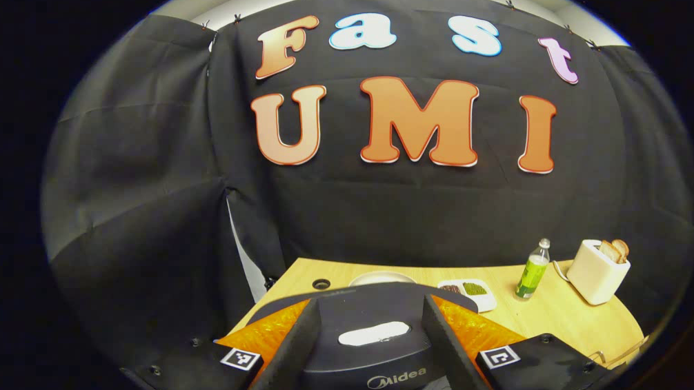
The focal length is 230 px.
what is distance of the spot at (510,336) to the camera 6.4 centimetres
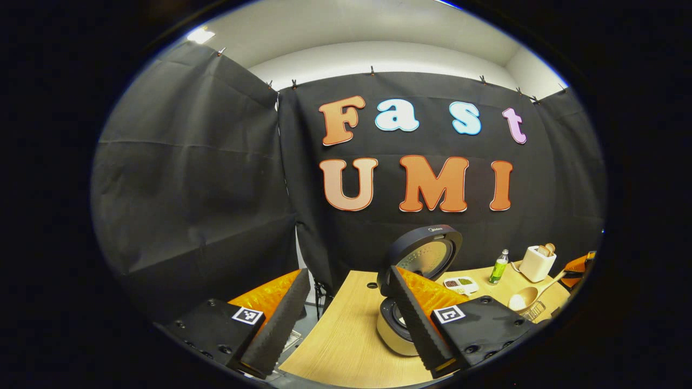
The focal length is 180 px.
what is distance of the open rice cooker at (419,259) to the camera 39.9 centimetres
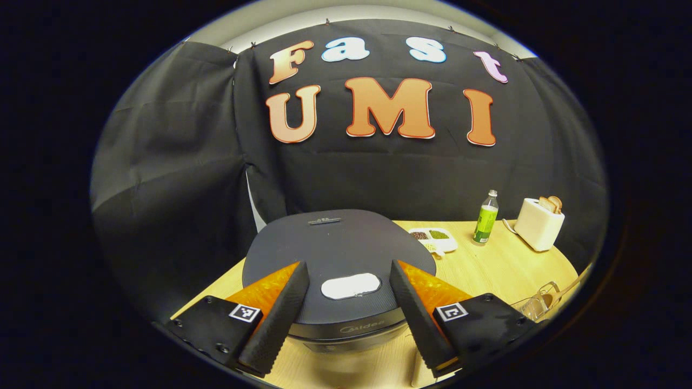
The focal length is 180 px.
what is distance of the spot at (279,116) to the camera 75.0 centimetres
